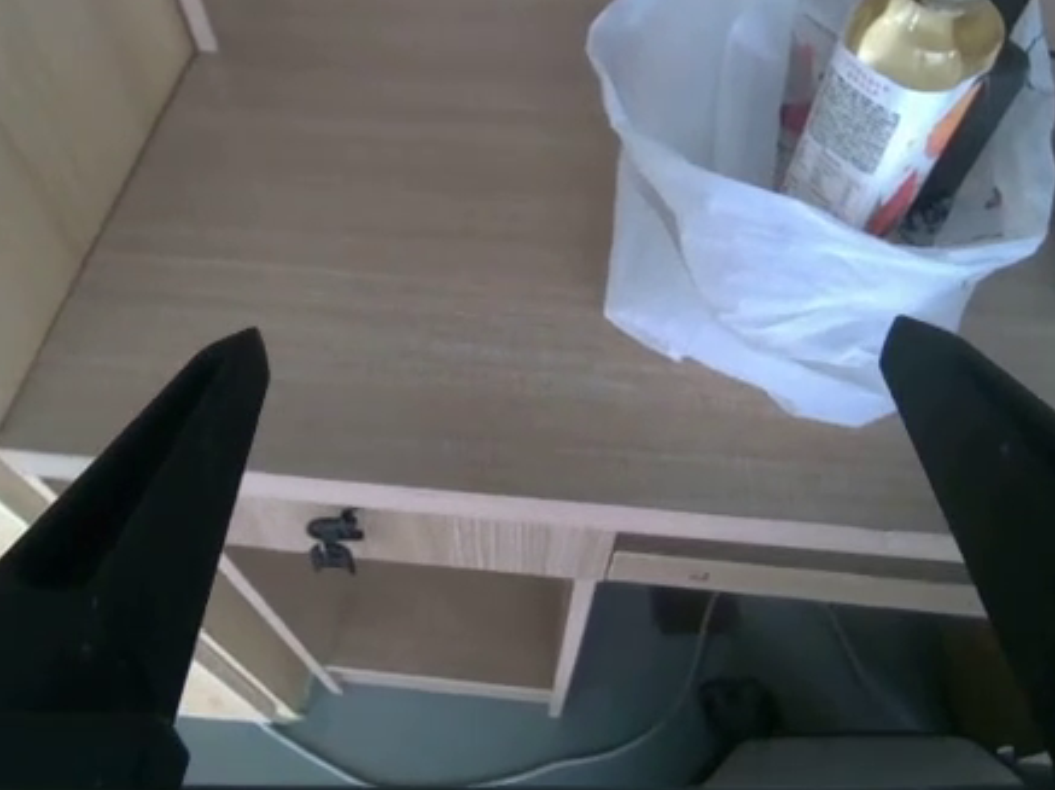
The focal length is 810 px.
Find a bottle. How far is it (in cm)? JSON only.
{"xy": [918, 47], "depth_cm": 33.9}
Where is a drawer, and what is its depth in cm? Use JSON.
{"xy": [488, 547], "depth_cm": 46.4}
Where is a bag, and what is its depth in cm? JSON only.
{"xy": [764, 293], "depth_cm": 34.5}
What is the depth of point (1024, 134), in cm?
39.9
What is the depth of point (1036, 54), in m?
0.43
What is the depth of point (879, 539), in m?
0.36
